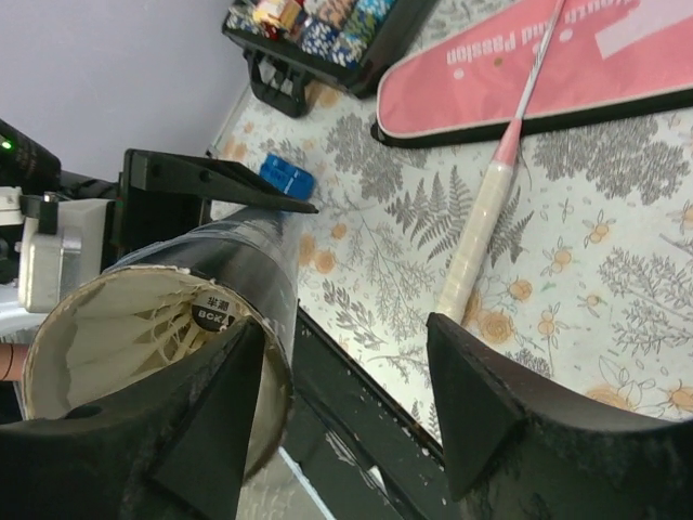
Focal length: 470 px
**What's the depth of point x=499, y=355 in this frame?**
102 millimetres

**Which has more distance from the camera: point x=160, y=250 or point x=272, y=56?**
point x=272, y=56

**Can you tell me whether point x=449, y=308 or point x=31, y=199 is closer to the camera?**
point x=31, y=199

